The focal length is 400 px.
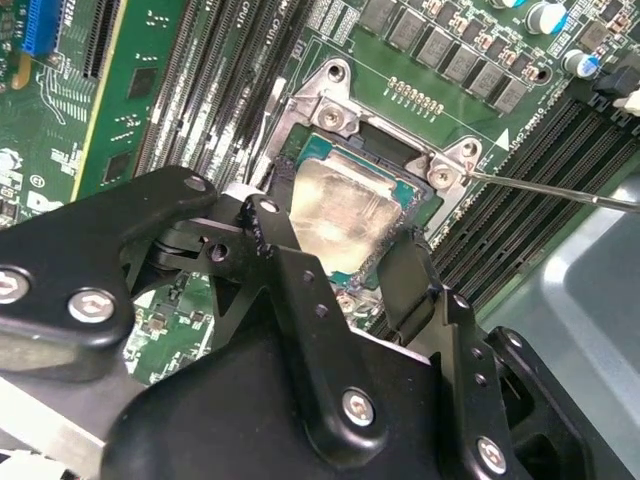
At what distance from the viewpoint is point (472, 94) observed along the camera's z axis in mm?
134

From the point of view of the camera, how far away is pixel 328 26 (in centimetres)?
12.3

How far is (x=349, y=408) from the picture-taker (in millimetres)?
61

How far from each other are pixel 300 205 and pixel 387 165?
35mm

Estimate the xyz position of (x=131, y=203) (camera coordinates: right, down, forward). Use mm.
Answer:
(-40, -7, 85)

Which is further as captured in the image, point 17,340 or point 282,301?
point 282,301

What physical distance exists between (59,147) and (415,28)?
0.130 metres

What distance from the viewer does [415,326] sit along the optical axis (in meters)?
0.118

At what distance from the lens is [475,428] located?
71 millimetres

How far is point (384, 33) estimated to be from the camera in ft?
0.404

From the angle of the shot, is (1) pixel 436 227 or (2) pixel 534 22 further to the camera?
(1) pixel 436 227

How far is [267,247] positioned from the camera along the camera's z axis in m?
0.095

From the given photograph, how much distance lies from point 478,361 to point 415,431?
0.093 ft

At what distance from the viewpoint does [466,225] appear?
0.158 m

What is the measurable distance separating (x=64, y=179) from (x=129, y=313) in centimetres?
11.7

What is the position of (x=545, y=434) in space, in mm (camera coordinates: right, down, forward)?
(52, 45, 90)

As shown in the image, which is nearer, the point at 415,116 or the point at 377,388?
the point at 377,388

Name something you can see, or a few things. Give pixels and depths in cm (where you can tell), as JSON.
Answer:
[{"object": "thin wire locking lever", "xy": [545, 191]}, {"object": "cpu", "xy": [340, 210], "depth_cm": 14.6}]
